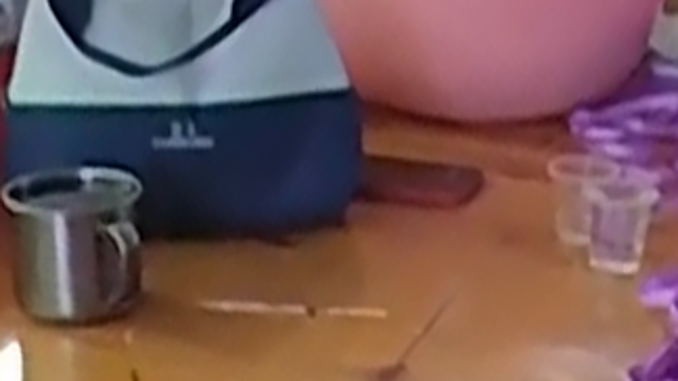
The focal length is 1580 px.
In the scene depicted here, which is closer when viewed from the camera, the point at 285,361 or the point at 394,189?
the point at 285,361

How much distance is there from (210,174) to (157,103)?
0.062 metres

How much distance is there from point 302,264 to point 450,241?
4.91 inches

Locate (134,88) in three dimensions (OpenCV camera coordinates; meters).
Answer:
(-0.140, -0.070, 1.098)

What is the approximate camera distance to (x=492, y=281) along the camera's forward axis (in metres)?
1.194

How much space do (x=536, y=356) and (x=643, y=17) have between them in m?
0.614

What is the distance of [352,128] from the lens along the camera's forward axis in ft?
3.777

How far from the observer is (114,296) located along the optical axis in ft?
3.181

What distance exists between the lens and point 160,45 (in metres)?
1.097

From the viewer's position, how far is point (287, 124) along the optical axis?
112.7 centimetres

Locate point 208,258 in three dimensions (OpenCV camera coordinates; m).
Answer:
(-0.093, 0.049, 1.137)

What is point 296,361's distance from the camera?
944 millimetres

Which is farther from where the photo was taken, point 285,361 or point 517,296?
point 517,296

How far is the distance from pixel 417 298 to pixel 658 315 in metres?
0.261

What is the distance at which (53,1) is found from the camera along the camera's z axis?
1076mm

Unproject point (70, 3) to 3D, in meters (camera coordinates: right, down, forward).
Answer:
(-0.180, -0.125, 1.075)

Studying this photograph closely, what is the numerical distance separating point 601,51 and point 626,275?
44.2 cm

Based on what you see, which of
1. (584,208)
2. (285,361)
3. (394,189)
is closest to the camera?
(285,361)

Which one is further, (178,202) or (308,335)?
(178,202)

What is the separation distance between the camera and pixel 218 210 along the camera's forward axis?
3.694ft

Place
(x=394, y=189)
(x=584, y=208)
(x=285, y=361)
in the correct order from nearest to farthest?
1. (x=285, y=361)
2. (x=584, y=208)
3. (x=394, y=189)

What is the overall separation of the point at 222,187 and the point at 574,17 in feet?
1.455

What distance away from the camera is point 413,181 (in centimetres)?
122.0
